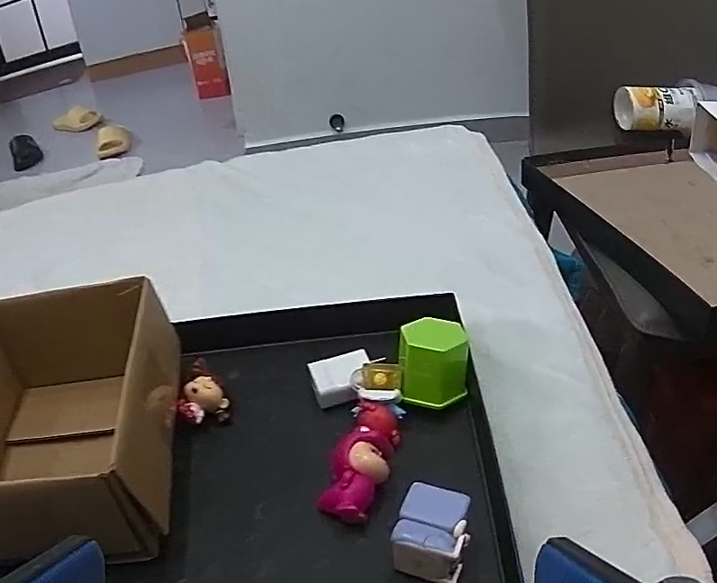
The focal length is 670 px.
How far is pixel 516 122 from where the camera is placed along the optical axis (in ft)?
6.139

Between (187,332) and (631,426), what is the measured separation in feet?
1.201

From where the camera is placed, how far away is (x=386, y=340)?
561 millimetres

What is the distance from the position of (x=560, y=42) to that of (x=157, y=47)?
7.634 feet

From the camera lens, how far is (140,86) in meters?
2.587

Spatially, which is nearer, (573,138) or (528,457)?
(528,457)

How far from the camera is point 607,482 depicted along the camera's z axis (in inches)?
16.65

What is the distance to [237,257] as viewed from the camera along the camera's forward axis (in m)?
0.694

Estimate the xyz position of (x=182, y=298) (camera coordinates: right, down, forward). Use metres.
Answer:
(-0.172, 0.005, 0.647)

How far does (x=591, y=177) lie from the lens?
0.791 metres

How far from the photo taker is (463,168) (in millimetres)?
790

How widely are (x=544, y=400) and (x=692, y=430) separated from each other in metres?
0.351

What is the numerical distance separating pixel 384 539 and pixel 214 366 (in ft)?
0.720

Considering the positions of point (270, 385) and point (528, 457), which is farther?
point (270, 385)

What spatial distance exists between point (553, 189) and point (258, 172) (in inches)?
14.21

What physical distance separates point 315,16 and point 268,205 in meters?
1.109

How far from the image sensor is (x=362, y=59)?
5.776 feet

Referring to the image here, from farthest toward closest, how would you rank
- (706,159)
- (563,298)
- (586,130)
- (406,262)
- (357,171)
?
1. (586,130)
2. (357,171)
3. (406,262)
4. (563,298)
5. (706,159)

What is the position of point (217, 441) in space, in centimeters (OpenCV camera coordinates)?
(-10.6, 11.1, 49.0)

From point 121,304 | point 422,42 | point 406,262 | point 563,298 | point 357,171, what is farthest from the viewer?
point 422,42

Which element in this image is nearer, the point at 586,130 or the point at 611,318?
the point at 611,318

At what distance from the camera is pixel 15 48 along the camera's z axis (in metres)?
3.081

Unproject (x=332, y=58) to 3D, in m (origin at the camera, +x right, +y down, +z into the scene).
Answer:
(-0.062, -0.634, 1.752)
